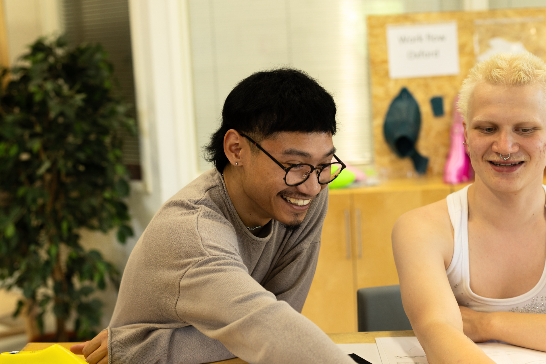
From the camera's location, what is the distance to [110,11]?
342 centimetres

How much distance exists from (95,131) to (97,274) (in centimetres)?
76

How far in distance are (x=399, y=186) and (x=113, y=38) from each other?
191 cm

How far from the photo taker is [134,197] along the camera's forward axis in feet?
11.3

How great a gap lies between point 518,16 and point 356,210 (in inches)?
55.4

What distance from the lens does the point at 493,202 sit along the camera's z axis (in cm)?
142

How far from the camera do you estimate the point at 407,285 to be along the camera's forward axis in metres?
1.32

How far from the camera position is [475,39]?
10.2ft

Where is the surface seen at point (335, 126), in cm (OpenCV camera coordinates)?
(14, -12, 128)

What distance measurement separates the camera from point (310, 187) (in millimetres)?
1220

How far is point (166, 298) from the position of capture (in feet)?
3.72

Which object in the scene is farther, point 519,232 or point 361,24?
point 361,24

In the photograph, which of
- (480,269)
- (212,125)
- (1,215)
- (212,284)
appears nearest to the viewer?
(212,284)

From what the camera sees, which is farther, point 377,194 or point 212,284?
point 377,194

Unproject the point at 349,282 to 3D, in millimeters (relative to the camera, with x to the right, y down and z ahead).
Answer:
(397, 522, 2908)

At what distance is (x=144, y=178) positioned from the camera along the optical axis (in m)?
3.31

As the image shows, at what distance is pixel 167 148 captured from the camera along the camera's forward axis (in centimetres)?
324

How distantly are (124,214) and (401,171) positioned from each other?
1.55m

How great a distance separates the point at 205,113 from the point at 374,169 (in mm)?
1042

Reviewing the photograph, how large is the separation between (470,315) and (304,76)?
26.1 inches

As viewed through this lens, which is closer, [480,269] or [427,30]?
[480,269]

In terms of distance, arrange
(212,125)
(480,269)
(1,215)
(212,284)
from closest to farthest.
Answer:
(212,284) → (480,269) → (1,215) → (212,125)

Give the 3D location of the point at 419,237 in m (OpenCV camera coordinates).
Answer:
(0.36, 0.14, 1.38)
